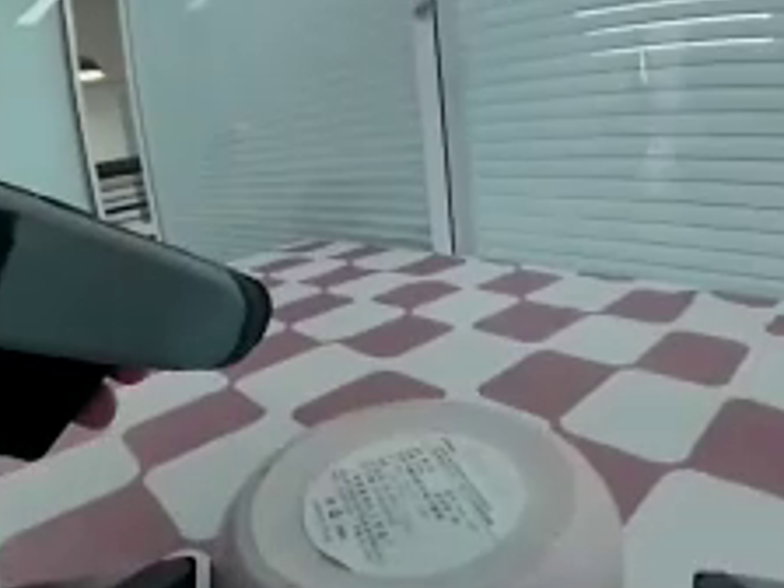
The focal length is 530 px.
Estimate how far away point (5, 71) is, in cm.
169.1
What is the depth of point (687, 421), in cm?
27.9
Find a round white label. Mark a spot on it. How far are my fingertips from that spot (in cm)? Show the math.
Where the fingertips would meet: at (413, 576), depth ≈ 10.7 cm
Round white label: at (407, 505), depth ≈ 10.0 cm
Forward = object depth - fingertip depth = 10.0 - 10.7 = -0.7 cm
Right of the fingertips ≈ 0.0 cm
Down from the fingertips ≈ -1.8 cm
Distance = sqrt(forward^2 + right^2 + down^2) = sqrt((-0.7)^2 + 0.0^2 + (-1.8)^2) = 1.9 cm
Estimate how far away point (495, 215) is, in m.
0.646
